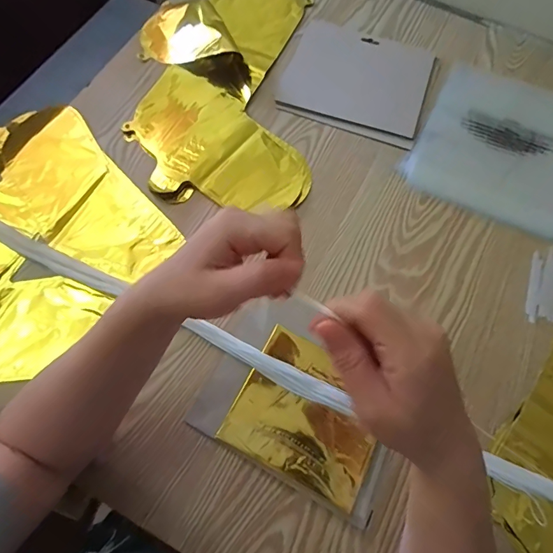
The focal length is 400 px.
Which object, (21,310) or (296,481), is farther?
(21,310)

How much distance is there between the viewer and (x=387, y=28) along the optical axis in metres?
0.608

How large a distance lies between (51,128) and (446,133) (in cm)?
52.1

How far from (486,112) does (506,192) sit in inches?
5.22

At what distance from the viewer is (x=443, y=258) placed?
1.519 ft

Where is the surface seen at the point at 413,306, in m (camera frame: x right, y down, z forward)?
(0.152, 0.033, 0.441)

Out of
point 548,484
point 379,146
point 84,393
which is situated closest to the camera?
point 84,393

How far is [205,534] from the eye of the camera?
368mm

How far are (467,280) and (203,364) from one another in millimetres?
307

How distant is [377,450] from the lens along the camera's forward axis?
0.383 m

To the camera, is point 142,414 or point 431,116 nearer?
point 142,414

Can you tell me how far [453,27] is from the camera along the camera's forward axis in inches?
24.08

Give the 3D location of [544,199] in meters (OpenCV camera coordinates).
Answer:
(0.331, -0.096, 0.481)

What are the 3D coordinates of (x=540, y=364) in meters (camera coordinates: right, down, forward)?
(0.280, 0.092, 0.415)

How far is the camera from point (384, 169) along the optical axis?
50.7 centimetres

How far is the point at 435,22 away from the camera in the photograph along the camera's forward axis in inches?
24.25

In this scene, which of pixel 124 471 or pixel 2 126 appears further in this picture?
pixel 2 126

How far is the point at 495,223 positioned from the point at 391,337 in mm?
365

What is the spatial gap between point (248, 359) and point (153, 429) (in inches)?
4.40

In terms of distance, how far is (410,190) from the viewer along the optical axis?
0.498 metres

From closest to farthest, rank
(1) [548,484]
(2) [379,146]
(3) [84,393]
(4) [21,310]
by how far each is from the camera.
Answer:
(3) [84,393]
(1) [548,484]
(4) [21,310]
(2) [379,146]

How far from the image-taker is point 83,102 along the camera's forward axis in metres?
0.560

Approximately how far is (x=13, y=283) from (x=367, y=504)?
0.432m
